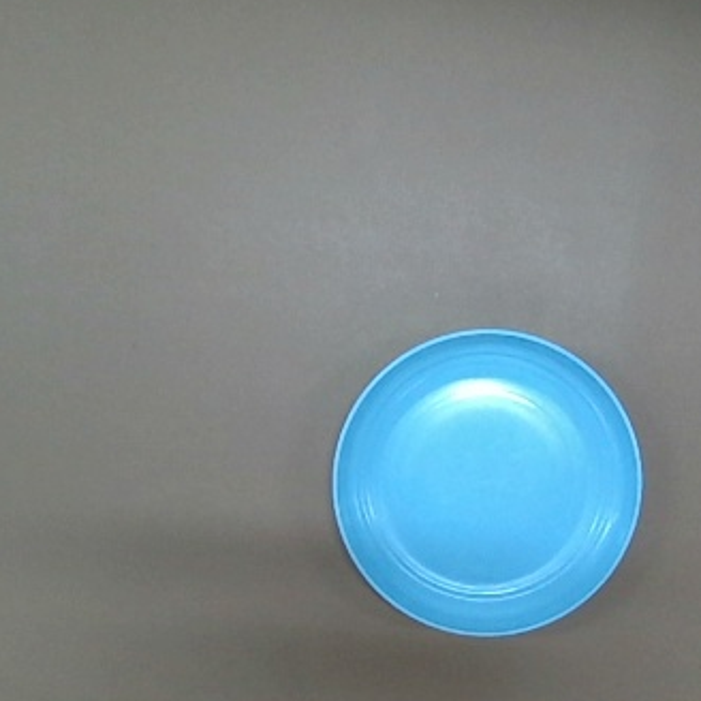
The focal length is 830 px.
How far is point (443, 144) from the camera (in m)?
0.539
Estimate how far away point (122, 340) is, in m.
0.542
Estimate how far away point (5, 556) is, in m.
0.548
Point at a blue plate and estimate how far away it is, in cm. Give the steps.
Pixel: (490, 477)
Edges: (334, 483), (640, 483)
Span in pixels = 640 - 334 = 306 px
Real span: about 19.6 cm
Depth = focal length * real span / span in pixels = 830 * 19.6 / 306 = 53.2 cm
